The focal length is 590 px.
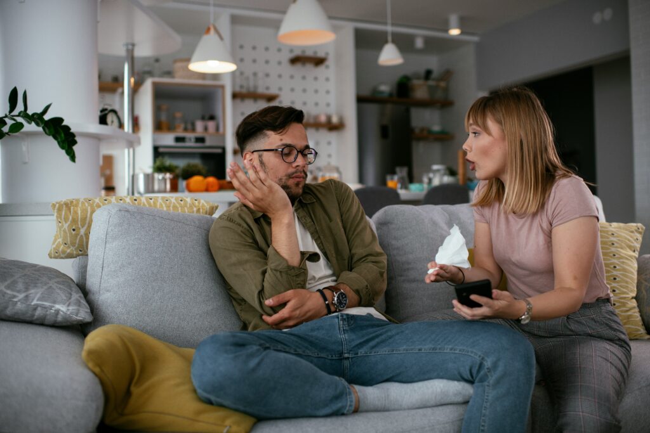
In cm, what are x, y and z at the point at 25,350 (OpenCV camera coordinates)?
(-65, 29, 127)

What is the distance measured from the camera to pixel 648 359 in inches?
68.9

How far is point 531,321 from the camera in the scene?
64.6 inches

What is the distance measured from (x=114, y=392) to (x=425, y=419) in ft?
2.32

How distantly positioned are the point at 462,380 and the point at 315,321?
1.29ft

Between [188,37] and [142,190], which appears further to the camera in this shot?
[188,37]

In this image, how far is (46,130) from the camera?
220 cm

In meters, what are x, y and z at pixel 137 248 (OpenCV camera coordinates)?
(-0.54, 0.09, 1.68)

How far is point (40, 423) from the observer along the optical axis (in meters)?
1.12

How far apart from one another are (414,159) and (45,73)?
595 cm

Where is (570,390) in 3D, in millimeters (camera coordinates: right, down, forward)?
(603, 429, 1442)

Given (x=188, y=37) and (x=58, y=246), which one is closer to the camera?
(x=58, y=246)

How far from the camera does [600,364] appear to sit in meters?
1.47

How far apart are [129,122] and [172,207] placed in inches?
76.9

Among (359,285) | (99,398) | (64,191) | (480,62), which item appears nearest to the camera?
(99,398)

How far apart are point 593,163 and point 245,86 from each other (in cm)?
439

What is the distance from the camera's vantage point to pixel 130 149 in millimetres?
3811

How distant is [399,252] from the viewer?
2148mm

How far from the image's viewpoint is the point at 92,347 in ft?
4.01

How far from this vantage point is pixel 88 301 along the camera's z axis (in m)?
1.67

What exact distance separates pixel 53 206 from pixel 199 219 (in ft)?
1.44

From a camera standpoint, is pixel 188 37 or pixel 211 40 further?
pixel 188 37

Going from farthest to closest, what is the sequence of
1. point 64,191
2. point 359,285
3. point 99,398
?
point 64,191, point 359,285, point 99,398
